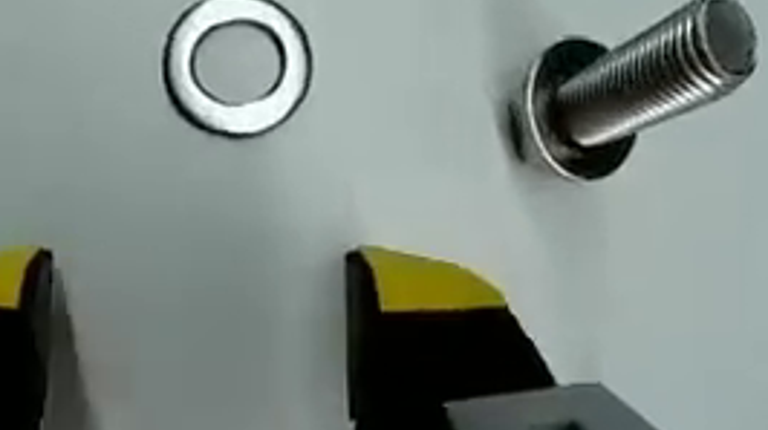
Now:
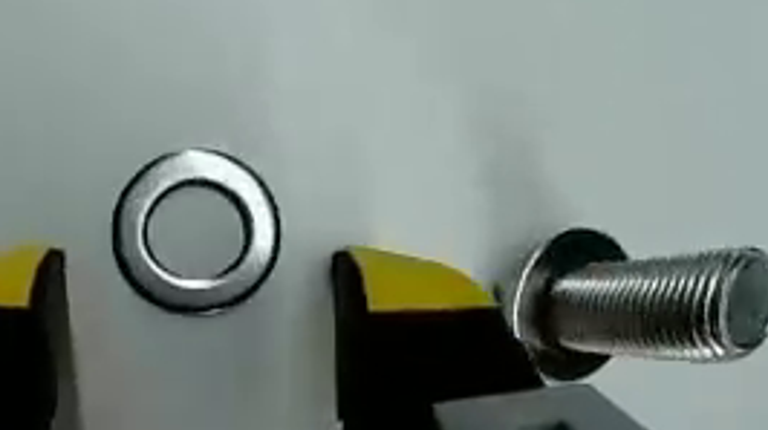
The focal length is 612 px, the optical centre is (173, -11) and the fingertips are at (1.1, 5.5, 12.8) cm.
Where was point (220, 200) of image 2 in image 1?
[257, 36]
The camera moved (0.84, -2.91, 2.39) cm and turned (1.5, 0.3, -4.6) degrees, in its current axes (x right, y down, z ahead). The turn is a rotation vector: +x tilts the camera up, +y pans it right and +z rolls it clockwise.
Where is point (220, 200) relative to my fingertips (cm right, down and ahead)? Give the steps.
Match in image 1: (257, 36)
Lens distortion: small
Corrected for the turn = (257, 36) rotated by (-1.5, -0.3, 4.6) degrees = (249, 59)
Disparity in y = 59 − 200 = -141 px
Pixels from centre = 59 − (-11) = 70 px
Depth = (focal length × move down − pixels from centre × move ahead) ÷ disparity = (612 × (-2.91) − 70 × 2.39) ÷ (-141) = (-1780.92 − 167.3) ÷ (-141) = -1948.22 ÷ (-141) = 13.8 cm
Right of the camera ≈ 1.1 cm
Down from the camera ≈ 5.0 cm
Offset = (right, down, depth) − fingertips = (1.1, 5.0, 13.8) − (1.1, 5.5, 12.8) = (0.0, -0.5, 1.0) cm
Between the fingers? maybe
